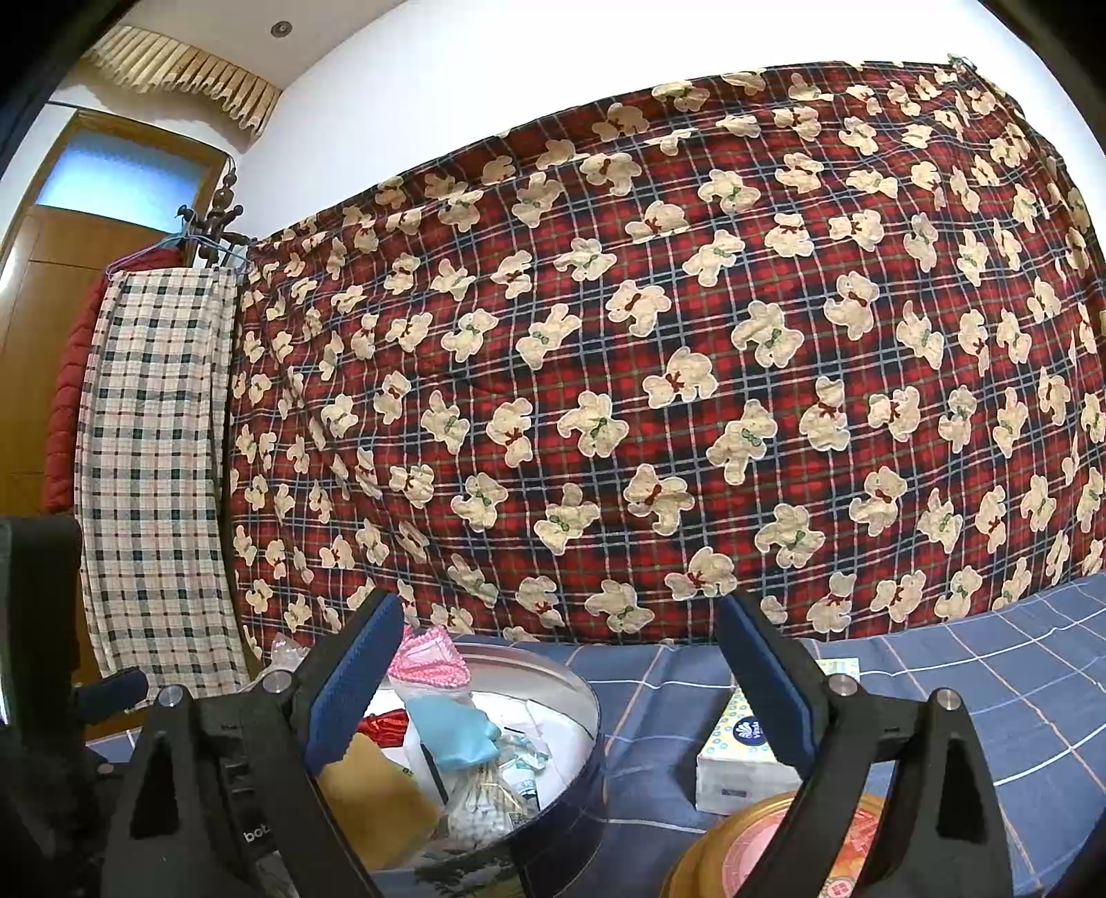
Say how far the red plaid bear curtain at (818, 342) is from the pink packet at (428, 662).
17.9 in
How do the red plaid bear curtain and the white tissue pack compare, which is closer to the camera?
The white tissue pack
